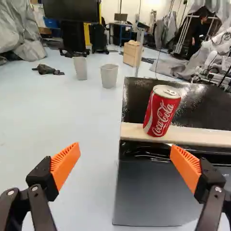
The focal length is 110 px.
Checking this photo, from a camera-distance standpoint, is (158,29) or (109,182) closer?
(109,182)

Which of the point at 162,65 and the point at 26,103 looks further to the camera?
the point at 162,65

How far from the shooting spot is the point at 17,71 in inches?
106.23

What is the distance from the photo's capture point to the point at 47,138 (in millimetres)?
1250

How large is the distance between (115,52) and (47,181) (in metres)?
5.96

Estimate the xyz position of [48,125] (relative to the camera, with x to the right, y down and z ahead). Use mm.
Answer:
(-767, 123, 1396)

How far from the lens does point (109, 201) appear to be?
794mm

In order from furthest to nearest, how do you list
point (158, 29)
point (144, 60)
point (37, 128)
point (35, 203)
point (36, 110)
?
point (158, 29) → point (144, 60) → point (36, 110) → point (37, 128) → point (35, 203)

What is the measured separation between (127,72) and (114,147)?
2523 mm

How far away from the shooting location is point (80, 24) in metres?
3.50

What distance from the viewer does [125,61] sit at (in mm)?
3727

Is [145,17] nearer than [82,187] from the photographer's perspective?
No

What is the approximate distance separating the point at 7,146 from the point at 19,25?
10.769ft

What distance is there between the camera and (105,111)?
167.6 cm

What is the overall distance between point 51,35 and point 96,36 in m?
2.14

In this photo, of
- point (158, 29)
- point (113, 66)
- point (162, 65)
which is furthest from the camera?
point (158, 29)

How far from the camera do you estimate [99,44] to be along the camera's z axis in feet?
15.08

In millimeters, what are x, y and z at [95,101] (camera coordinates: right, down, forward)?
(-314, -212, 1863)

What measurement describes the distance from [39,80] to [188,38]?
5.25 meters

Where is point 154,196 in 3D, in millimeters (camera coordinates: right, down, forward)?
(132, 276, 363)

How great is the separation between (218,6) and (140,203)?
5.55 m

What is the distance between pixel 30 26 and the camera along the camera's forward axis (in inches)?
127.80

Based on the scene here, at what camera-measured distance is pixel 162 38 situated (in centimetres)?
656.0
